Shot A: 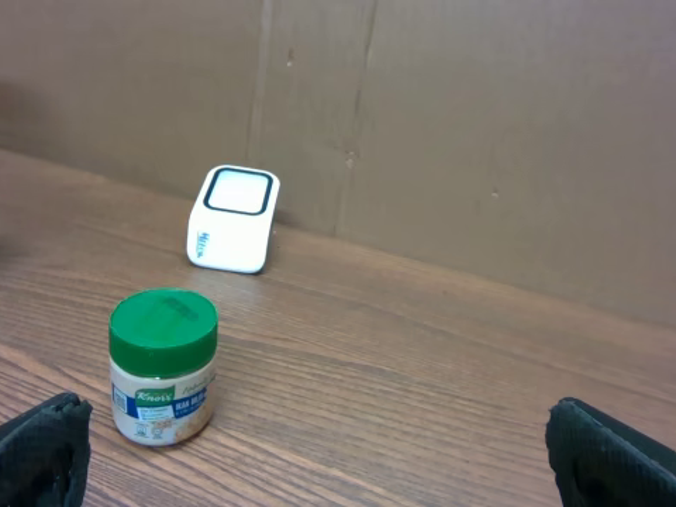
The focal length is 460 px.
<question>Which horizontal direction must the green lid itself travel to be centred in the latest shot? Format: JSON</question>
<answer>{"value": "right"}</answer>
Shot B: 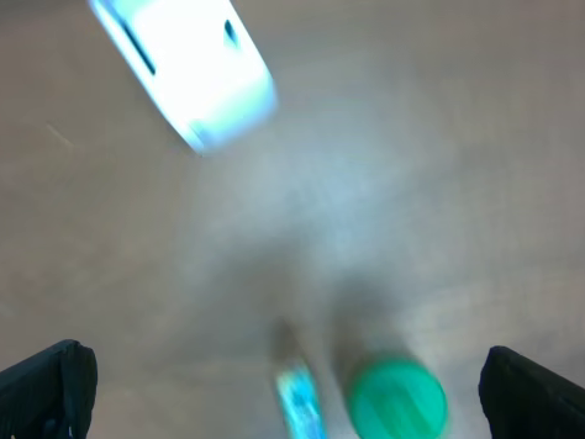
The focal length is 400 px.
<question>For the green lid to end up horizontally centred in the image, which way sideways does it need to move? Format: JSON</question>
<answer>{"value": "left"}</answer>
